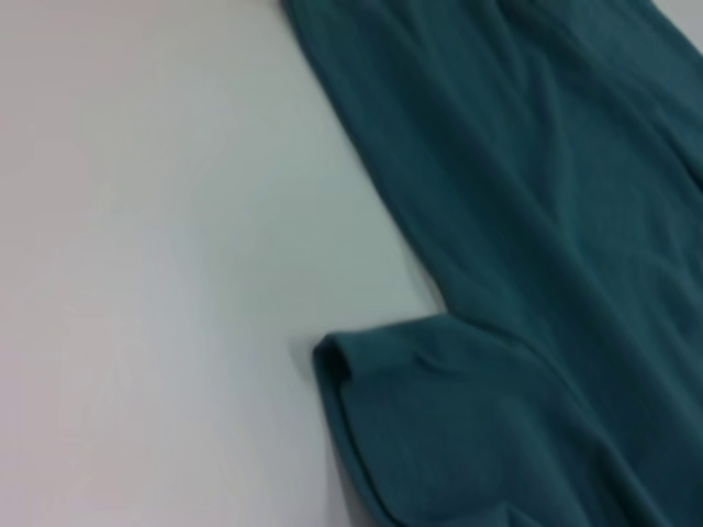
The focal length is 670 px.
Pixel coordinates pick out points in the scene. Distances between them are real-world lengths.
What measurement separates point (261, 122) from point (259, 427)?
6.09 inches

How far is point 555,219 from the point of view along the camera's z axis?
1.152 feet

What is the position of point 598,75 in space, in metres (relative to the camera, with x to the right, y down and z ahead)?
(0.180, -0.137, 0.479)

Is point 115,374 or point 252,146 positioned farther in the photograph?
point 252,146

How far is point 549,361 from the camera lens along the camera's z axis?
274mm

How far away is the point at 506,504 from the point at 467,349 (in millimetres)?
59

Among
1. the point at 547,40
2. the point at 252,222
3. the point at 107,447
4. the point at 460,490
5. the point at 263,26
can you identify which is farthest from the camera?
the point at 547,40

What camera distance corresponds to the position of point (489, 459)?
0.24 meters

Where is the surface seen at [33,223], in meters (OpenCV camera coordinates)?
(-0.106, -0.015, 0.230)

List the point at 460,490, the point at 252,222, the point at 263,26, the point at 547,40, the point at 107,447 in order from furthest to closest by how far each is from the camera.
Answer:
the point at 547,40 > the point at 263,26 > the point at 252,222 > the point at 460,490 > the point at 107,447

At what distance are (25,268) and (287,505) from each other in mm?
112

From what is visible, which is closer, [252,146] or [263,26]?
[252,146]

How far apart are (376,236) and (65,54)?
15.4cm

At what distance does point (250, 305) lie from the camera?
24.4 cm

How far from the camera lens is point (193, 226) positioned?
25.7 centimetres

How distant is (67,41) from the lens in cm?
29.4

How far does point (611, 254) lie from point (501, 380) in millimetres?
136

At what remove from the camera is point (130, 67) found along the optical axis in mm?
300

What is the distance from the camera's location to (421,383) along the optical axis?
0.25m

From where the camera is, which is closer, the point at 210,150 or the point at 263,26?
the point at 210,150

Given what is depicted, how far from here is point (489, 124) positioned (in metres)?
0.39

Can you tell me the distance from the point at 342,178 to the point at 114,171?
0.10 meters

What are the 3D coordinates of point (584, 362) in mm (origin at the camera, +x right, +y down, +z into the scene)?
(101, 40, 284)
